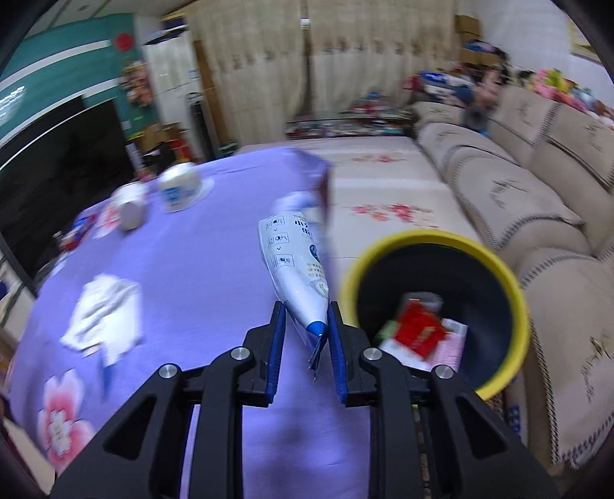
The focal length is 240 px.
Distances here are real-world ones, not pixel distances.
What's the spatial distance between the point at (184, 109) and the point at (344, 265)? 232.7 cm
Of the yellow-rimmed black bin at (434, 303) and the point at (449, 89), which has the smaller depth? the yellow-rimmed black bin at (434, 303)
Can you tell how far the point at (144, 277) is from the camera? 23.8 cm
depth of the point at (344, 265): 89.9 cm
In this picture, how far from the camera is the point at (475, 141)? 108.5 cm
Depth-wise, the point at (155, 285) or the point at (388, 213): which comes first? the point at (155, 285)
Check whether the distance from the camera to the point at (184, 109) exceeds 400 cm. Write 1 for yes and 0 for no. 0
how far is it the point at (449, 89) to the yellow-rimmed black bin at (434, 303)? 204.9 cm
